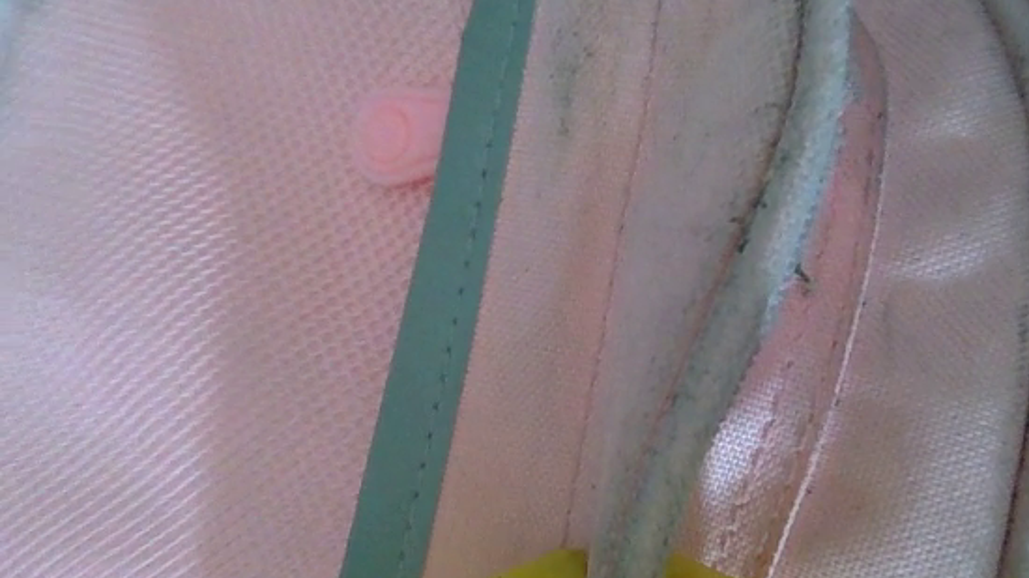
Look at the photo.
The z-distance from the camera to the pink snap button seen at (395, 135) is 10.7 cm.
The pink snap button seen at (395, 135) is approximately 1.3 cm in width.
